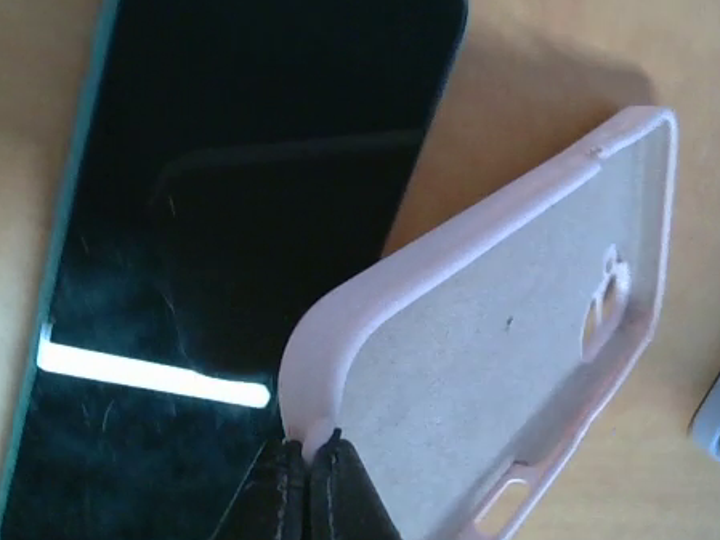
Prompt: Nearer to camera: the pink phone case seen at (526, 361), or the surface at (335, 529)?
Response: surface at (335, 529)

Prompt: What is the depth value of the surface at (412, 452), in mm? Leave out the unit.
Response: 145

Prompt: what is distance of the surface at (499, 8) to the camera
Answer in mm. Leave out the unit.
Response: 148

